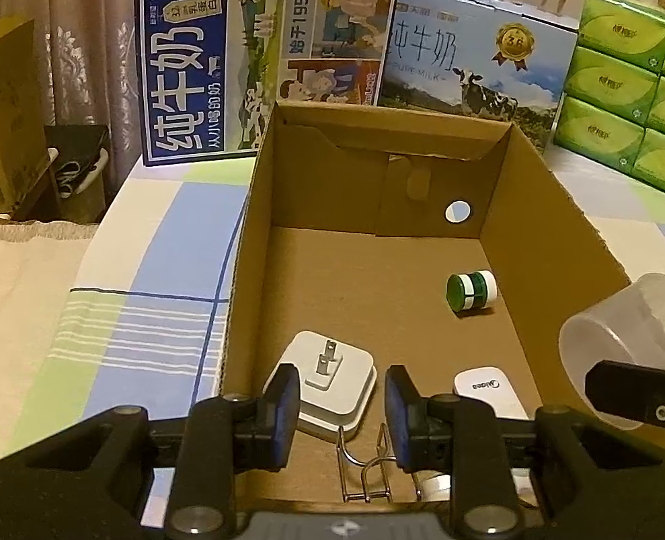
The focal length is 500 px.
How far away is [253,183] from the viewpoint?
0.291 metres

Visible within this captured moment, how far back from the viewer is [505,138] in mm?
411

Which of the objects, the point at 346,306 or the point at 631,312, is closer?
the point at 631,312

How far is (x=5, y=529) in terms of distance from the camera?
0.051 meters

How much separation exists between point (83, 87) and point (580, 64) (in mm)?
1513

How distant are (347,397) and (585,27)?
604 mm

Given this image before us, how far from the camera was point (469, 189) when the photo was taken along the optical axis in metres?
0.446

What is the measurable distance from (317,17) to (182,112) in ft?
0.579

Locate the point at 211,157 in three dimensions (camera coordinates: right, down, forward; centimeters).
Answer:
(-13.9, -12.9, 55.5)

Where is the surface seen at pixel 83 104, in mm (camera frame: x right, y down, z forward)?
(-862, -562, 1515)

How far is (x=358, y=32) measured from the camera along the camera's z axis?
1.663ft

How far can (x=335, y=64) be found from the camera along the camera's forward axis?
0.526 metres

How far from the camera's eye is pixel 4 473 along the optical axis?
0.062m

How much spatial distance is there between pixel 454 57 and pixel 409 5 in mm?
88

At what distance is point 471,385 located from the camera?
13.03 inches

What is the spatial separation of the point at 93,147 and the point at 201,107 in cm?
112.8

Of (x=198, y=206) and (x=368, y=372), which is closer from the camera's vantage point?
(x=368, y=372)

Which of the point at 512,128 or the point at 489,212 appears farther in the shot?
the point at 489,212

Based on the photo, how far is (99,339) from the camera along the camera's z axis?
348mm

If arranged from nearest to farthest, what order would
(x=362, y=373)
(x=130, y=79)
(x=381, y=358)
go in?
(x=362, y=373), (x=381, y=358), (x=130, y=79)

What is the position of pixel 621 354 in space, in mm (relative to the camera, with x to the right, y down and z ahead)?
(102, 31, 155)

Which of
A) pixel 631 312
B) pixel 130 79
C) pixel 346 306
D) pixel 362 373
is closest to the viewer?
pixel 631 312

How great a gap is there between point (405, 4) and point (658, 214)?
1.440ft
